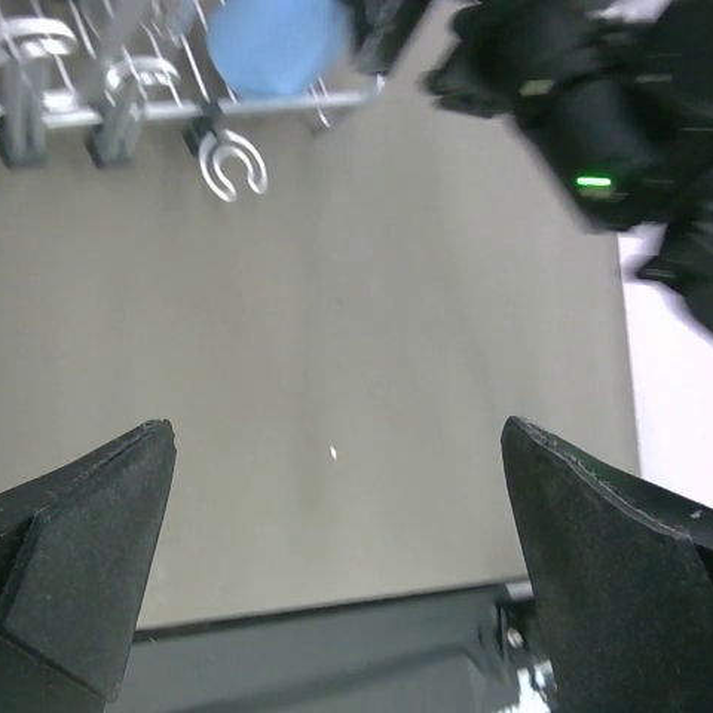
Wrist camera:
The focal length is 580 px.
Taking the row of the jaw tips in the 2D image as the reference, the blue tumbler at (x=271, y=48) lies above it.
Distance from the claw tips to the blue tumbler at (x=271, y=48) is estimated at 33.5 cm.
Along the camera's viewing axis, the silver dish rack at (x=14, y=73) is 25.9 cm out.
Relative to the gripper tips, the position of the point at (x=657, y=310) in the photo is higher.
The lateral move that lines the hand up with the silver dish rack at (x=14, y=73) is 14.7 cm to the left.
